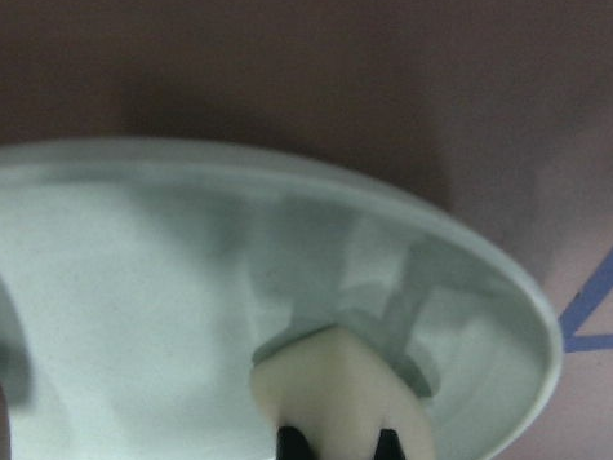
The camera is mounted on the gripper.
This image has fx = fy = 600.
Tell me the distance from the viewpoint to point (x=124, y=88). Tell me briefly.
3.8 inches from the camera.
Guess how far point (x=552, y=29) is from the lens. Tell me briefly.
Close to 4.0 inches.
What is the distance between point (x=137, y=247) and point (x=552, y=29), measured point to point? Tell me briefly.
~3.4 inches
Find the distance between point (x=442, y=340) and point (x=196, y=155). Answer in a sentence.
My estimate is 3.5 inches.
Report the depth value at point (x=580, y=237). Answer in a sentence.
It's roughly 5.8 inches from the lens.
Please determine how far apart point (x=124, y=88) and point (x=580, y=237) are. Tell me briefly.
Straight line: 4.4 inches.
